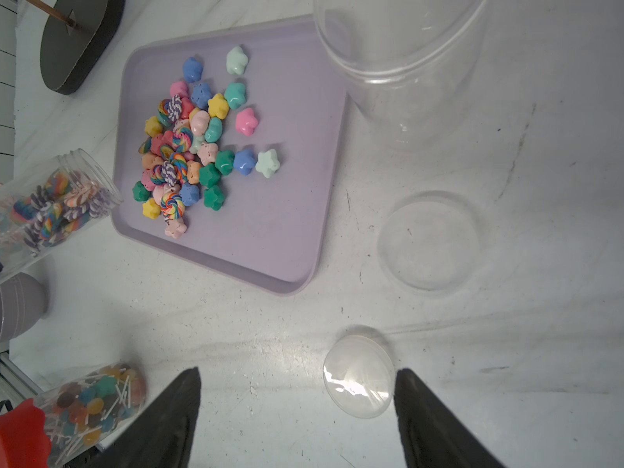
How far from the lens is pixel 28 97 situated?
47.4cm

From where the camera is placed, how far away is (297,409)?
0.243 metres

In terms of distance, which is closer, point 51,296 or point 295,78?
point 295,78

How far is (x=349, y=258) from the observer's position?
222 millimetres

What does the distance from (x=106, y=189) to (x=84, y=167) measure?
2.1 cm

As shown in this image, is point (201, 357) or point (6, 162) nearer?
point (201, 357)

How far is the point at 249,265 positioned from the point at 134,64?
29.2 cm

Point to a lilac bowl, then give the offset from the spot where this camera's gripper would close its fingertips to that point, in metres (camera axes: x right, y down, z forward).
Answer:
(9, 306), offset (-0.476, 0.057, 0.290)

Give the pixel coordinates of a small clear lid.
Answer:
(358, 372)

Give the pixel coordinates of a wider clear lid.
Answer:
(429,241)

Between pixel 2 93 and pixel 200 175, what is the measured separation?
2.075 feet

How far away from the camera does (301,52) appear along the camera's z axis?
23.4 centimetres

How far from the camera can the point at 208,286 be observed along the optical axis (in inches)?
11.25

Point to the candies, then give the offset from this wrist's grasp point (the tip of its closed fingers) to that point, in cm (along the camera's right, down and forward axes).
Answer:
[191,149], offset (-12.3, -13.4, 17.5)

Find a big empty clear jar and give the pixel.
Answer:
(398, 61)

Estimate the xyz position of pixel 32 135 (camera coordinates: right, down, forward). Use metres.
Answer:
(-0.538, -0.176, 0.468)

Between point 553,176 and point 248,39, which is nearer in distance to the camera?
point 553,176

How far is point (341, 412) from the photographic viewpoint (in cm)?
22.6

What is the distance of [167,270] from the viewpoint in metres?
0.313

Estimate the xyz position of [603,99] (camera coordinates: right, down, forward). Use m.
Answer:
(0.167, -0.072, 0.161)

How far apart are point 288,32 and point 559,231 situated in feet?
0.830

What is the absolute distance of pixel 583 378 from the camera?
166 millimetres
